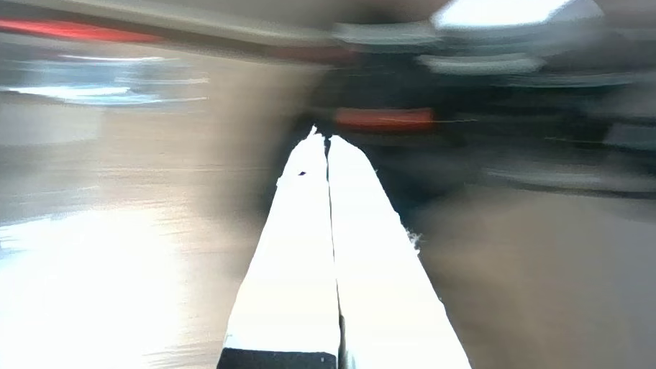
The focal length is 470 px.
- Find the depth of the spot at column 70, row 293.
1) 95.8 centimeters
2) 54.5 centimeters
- 2
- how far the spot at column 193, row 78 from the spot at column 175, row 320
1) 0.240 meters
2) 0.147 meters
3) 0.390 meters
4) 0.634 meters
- 3
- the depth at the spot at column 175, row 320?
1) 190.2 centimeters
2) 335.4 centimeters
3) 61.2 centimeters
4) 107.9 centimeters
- 3
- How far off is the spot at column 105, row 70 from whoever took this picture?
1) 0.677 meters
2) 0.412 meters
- 1
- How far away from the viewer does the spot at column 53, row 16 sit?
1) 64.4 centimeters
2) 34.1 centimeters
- 1
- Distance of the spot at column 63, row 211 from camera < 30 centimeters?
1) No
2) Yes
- 1
